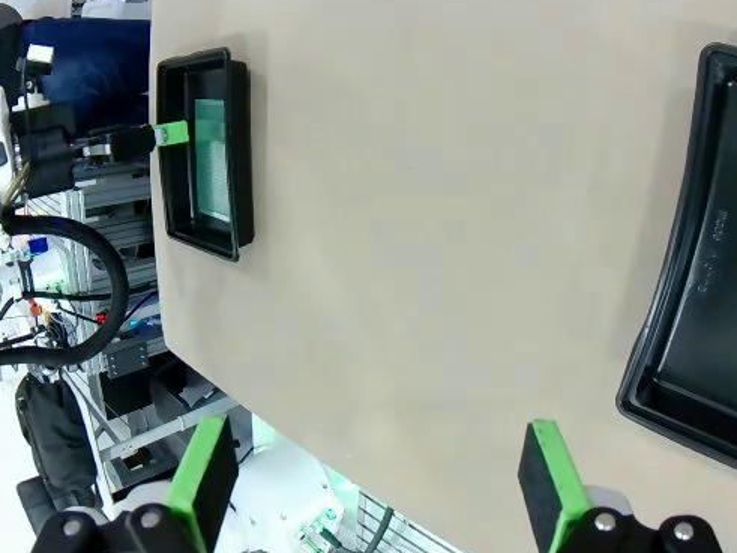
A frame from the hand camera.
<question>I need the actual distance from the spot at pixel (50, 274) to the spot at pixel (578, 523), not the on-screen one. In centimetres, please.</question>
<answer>Approx. 171.4 cm</answer>
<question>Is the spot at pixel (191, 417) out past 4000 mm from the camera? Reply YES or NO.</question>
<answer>NO</answer>
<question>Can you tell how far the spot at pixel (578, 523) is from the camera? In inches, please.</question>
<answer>Approx. 3.6 in</answer>
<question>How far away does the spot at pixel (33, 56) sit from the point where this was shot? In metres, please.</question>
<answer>Approx. 0.400 m</answer>
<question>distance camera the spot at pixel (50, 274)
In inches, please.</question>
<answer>Approx. 57.7 in</answer>
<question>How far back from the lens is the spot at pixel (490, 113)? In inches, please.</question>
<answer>Approx. 12.0 in</answer>
